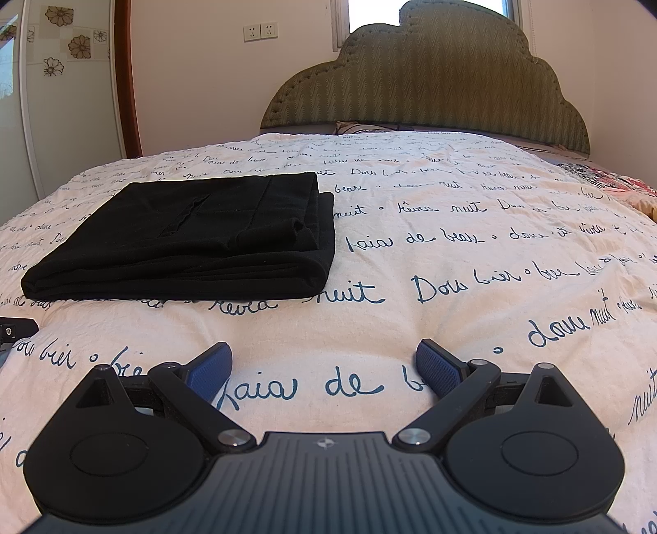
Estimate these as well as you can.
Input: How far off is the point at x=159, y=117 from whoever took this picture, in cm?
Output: 134.5 centimeters.
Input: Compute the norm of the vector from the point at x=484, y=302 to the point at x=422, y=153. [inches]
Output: 16.8 inches.
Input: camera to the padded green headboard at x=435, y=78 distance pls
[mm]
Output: 1285 millimeters.
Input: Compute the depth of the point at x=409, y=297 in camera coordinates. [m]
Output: 0.177 meters.
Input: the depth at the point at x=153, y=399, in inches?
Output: 3.0 inches.
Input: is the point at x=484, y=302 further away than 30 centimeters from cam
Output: No.
